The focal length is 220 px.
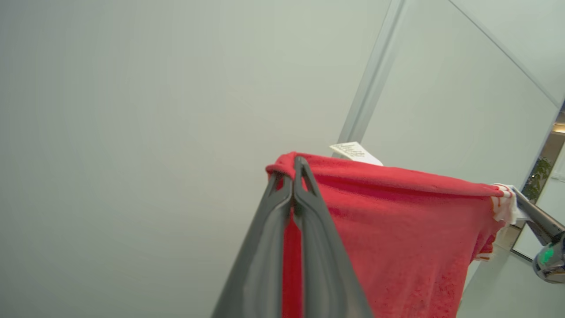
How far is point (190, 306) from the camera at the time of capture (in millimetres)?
525

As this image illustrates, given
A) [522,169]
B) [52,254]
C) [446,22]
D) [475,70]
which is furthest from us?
[522,169]

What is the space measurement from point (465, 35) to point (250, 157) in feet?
2.264

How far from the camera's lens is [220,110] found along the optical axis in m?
0.442

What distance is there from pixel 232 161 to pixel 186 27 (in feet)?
0.891

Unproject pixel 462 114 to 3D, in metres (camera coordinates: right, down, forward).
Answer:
(0.576, -0.117, 0.674)

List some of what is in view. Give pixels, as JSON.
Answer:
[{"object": "small white label", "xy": [355, 152]}, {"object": "garment", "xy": [397, 221]}]

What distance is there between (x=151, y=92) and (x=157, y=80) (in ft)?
0.081

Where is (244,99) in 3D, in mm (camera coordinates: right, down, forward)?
(-81, -110, 452)

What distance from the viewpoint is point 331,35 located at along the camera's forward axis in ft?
1.559

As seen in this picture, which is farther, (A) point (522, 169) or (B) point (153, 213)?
(A) point (522, 169)

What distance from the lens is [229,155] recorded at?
1.538 feet

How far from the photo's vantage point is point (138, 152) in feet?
1.345

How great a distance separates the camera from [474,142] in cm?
71.8

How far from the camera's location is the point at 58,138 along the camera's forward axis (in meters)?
0.363

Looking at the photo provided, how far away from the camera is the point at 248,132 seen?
0.472 meters

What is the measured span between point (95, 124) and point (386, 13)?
0.672 m
